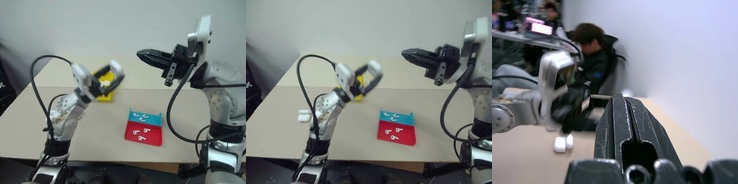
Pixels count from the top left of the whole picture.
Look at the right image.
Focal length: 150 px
**Question:** Please tell me the depth of the spot at pixel x=736, y=162 as seen from the camera. (in m) A rough figure will do.
**Answer:** 0.04 m

**Question:** Does the spot at pixel x=540, y=72 fall at a range of less than 0.15 m from the camera?
**Answer:** no

**Question:** Tell me the distance from the camera to the spot at pixel x=663, y=95. (in m) A rough figure will do.
**Answer:** 0.85 m

**Question:** The spot at pixel x=540, y=72 is how far from the spot at pixel x=573, y=63, in m? A rough figure will do.
**Answer:** 0.05 m

**Question:** The spot at pixel x=736, y=162 from the spot at pixel x=565, y=57, distance, in m? A rough figure will do.
**Answer:** 0.21 m

**Question:** How far apart, point to point, are the spot at pixel x=724, y=156 and the spot at pixel x=663, y=95, in m? A rough figure will do.
**Answer:** 0.39 m

**Question:** How far is the spot at pixel x=615, y=108 from me, looking through this camera, in m? A rough figure will do.
**Answer:** 0.07 m

